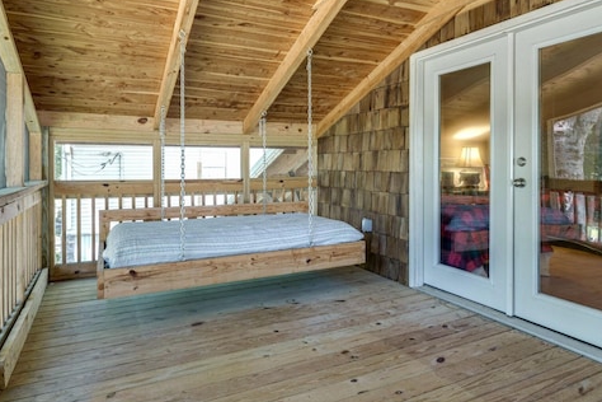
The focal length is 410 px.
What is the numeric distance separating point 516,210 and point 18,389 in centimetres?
322

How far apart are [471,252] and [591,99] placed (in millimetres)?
1468

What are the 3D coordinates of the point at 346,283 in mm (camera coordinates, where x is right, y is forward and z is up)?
(447, 4059, -793)

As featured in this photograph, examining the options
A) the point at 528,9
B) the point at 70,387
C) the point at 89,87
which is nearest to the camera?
the point at 70,387

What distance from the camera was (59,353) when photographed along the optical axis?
2.67 meters

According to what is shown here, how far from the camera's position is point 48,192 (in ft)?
14.0

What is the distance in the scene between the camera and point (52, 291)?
3.94m

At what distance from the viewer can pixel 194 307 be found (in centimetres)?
347

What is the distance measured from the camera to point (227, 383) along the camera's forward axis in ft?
7.41

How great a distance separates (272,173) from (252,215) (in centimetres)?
167

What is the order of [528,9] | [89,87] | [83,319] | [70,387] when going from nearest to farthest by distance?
[70,387], [528,9], [83,319], [89,87]

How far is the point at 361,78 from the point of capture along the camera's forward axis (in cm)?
439

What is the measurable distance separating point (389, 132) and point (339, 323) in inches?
79.5

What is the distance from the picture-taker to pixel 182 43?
3.12 metres

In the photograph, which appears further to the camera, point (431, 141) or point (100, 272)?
point (431, 141)

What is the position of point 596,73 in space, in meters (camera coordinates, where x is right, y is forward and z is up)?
(1.84, 2.43, 0.80)

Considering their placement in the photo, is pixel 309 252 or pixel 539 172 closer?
pixel 539 172

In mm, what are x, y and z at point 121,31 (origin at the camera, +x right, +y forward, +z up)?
(-1423, 3236, 1351)

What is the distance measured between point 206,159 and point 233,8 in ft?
8.76

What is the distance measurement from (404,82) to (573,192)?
185 cm

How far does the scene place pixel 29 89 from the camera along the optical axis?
378 centimetres

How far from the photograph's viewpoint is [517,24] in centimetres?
280

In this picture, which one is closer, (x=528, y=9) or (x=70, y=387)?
(x=70, y=387)
